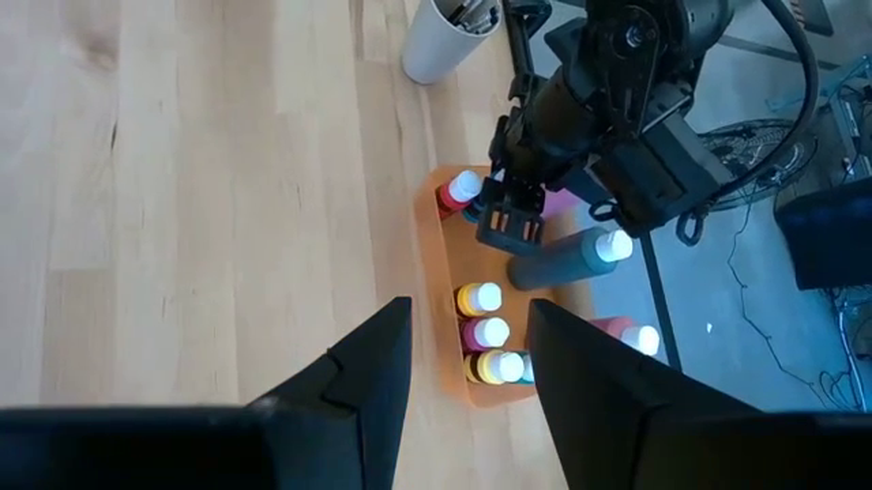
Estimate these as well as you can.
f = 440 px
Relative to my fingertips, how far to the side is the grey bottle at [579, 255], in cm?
Right by 13.6 cm.
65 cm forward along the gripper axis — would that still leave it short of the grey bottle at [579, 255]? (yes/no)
No.
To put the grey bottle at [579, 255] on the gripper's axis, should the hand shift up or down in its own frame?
Down.
